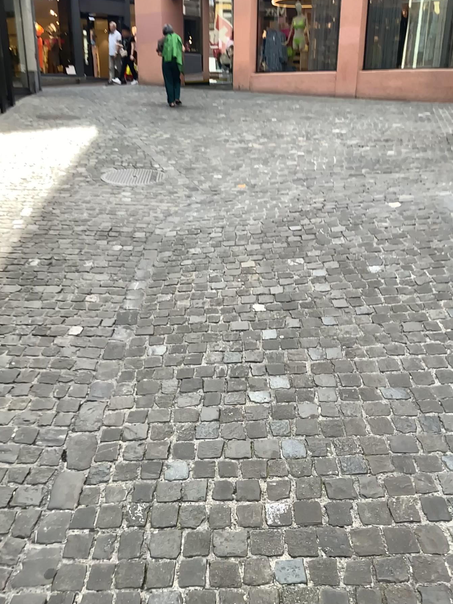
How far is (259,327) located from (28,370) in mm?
1186

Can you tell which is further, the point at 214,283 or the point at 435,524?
the point at 214,283

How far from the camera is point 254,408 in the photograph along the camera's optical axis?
2.30 meters

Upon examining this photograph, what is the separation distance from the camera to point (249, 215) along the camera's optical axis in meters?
4.45

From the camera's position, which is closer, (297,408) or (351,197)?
(297,408)

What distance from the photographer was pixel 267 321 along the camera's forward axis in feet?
9.66

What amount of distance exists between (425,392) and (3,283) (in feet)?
8.53

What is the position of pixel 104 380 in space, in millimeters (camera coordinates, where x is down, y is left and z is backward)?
(366, 569, -2534)

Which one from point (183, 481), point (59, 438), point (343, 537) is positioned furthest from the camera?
point (59, 438)

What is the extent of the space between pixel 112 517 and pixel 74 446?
412 mm

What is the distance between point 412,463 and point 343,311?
115 cm

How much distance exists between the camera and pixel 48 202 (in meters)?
4.94

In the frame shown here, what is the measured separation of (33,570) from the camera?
5.46ft

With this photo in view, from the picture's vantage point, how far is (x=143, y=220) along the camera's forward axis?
4495 millimetres

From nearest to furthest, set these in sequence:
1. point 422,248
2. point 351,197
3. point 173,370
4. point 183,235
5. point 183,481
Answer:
1. point 183,481
2. point 173,370
3. point 422,248
4. point 183,235
5. point 351,197

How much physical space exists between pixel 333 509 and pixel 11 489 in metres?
1.13

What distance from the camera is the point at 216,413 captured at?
89.9 inches

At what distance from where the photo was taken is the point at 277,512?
181cm

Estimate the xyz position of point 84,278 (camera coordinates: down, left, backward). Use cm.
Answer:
(-15, 93, -353)

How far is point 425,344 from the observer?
2.63m

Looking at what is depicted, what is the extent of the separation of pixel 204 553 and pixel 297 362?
1.09 m

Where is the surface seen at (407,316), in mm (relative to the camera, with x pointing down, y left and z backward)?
(78, -958, -2881)

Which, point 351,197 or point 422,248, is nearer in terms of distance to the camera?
point 422,248
